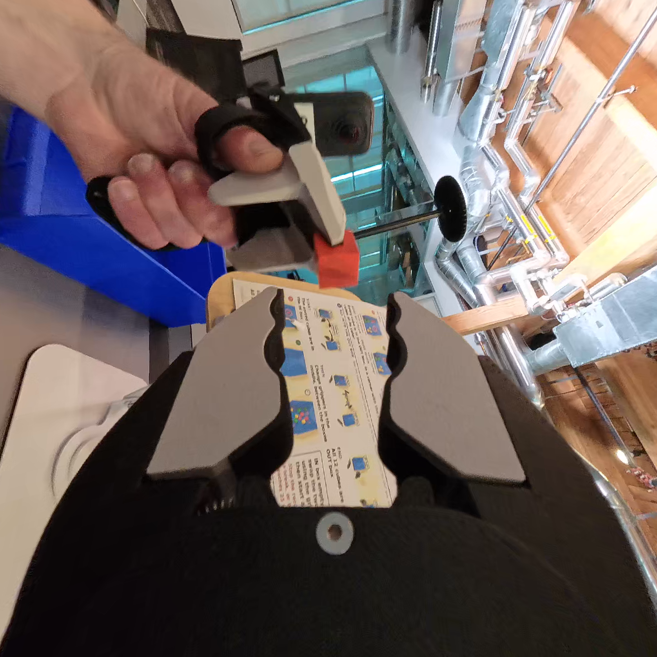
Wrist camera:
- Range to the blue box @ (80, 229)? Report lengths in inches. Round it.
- About 11 inches.
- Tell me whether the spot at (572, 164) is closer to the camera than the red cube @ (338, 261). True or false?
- False.
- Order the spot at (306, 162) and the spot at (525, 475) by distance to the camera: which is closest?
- The spot at (525, 475).
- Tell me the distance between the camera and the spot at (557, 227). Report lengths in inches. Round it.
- About 120 inches.
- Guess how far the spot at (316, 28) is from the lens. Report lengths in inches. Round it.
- About 166 inches.
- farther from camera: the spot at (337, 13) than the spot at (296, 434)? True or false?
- True.
